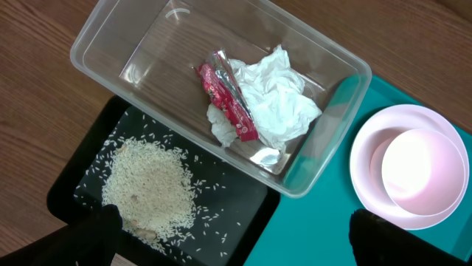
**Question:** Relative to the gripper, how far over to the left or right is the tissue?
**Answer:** Right: 5.7 centimetres.

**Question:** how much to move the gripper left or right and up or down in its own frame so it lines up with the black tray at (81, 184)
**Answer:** Left: 22.9 centimetres and down: 14.8 centimetres.

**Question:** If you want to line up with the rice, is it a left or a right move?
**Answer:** Left.

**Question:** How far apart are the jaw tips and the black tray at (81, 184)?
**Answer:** Approx. 34.3 centimetres.

